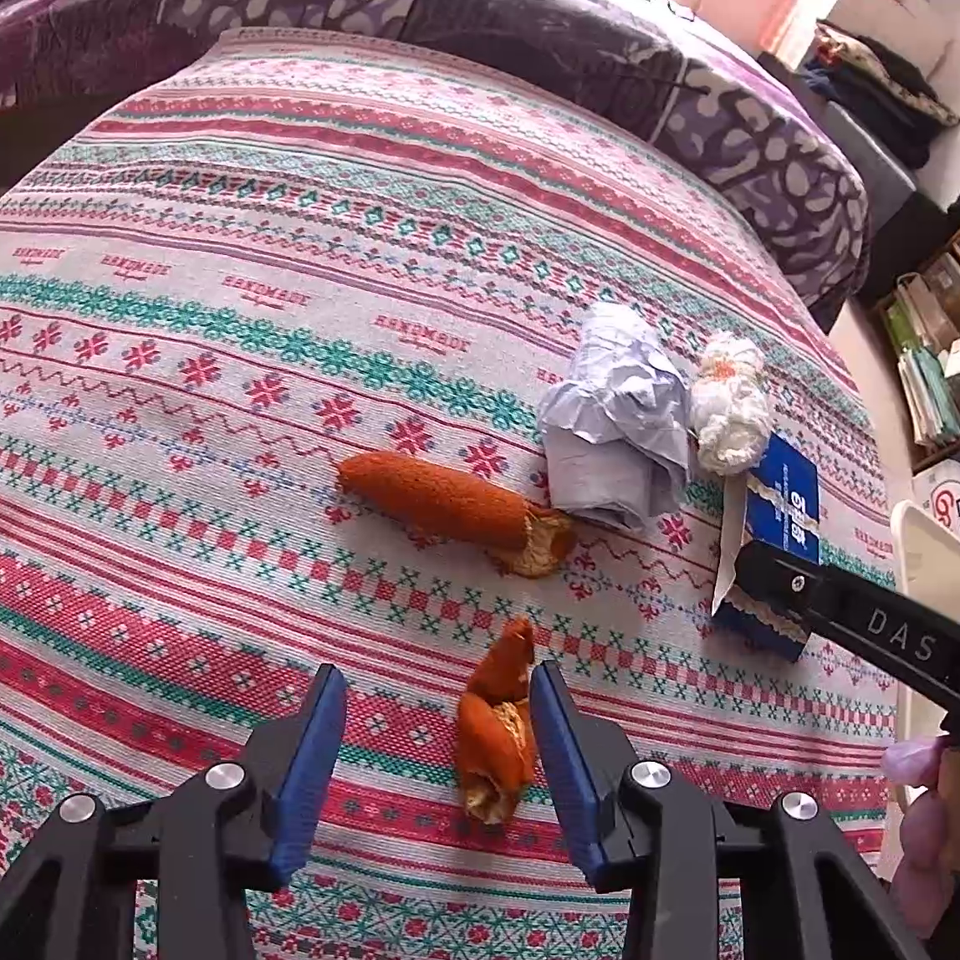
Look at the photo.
Turn the image upside down: which of the small curled orange peel near (497, 734) or the white wadded wrapper would now appear lower? Answer: The white wadded wrapper
If the image were mistakenly rotated 180 degrees, which side of centre would the white wadded wrapper land on, right or left? Answer: Left
Nudging the white wadded wrapper so it sits further from the image's vertical centre line means moving it which way, left or right? Answer: Right
If detections are sorted by top-left-origin y in descending order, which comes first, the small curled orange peel near (497, 734) or the white wadded wrapper? Answer: The small curled orange peel
